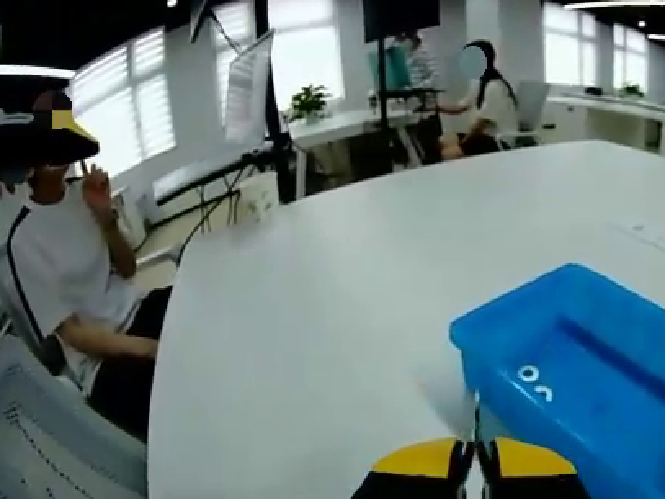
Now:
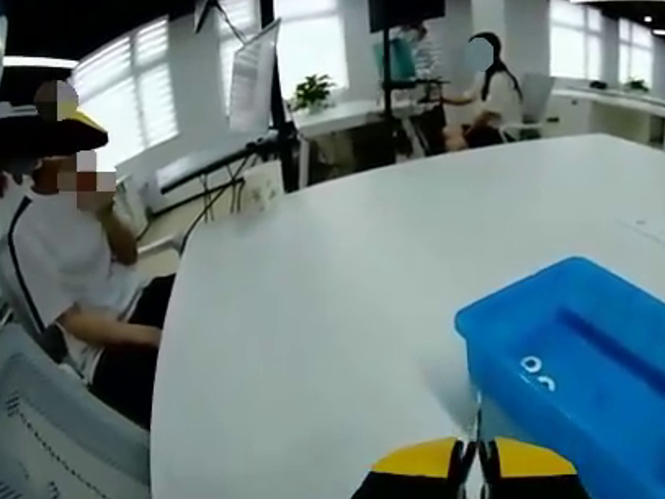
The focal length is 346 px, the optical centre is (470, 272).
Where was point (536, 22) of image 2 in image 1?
[530, 29]
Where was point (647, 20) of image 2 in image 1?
[641, 25]
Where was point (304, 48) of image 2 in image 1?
[300, 58]
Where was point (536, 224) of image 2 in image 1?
[533, 232]
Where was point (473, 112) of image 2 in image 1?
[468, 120]
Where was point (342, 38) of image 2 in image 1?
[337, 48]
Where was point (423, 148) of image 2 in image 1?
[420, 157]
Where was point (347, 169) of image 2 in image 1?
[344, 179]
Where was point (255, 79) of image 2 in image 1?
[251, 89]
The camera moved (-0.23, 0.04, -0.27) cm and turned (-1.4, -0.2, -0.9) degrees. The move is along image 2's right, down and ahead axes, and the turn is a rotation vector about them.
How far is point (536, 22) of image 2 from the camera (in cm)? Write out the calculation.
In image 1: (530, 29)
Lens distortion: too large to triangulate
Depth ≈ 329.1 cm
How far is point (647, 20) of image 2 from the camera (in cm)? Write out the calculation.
In image 1: (641, 25)
Lens distortion: too large to triangulate
Depth ≈ 458.6 cm
